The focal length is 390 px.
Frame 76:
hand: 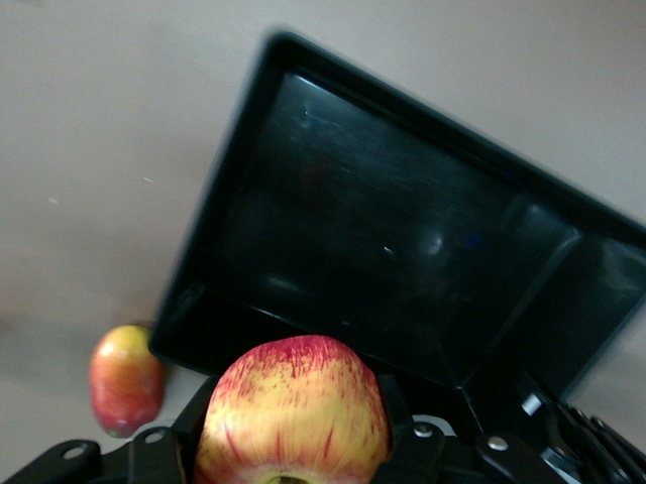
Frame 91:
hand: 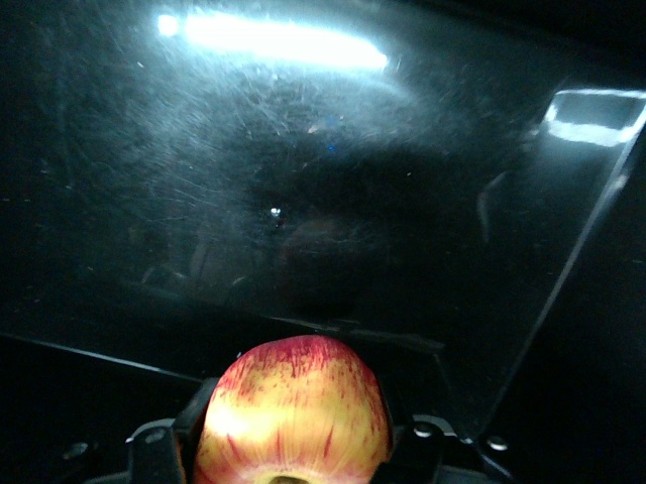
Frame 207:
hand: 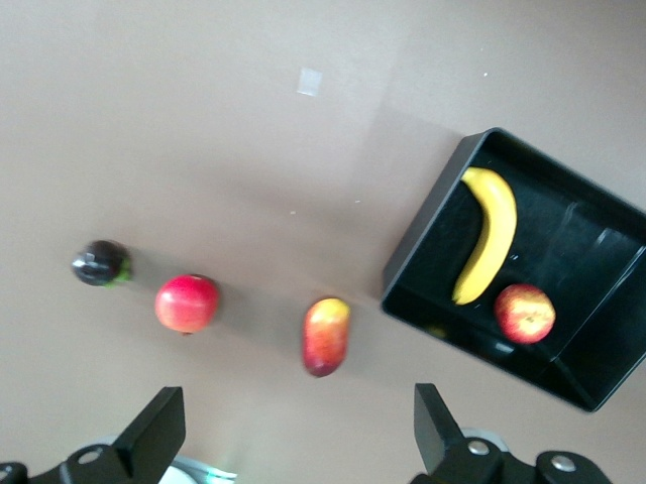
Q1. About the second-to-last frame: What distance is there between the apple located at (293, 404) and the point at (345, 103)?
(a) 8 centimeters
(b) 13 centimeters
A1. b

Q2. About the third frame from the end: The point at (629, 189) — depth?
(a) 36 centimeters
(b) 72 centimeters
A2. a

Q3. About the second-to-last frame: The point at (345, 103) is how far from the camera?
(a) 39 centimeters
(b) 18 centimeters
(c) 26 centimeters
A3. b

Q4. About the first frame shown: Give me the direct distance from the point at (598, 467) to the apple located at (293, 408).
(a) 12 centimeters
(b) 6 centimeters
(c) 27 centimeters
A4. c

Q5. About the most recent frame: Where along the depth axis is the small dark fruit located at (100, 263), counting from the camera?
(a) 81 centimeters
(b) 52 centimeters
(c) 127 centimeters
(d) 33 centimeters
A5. b

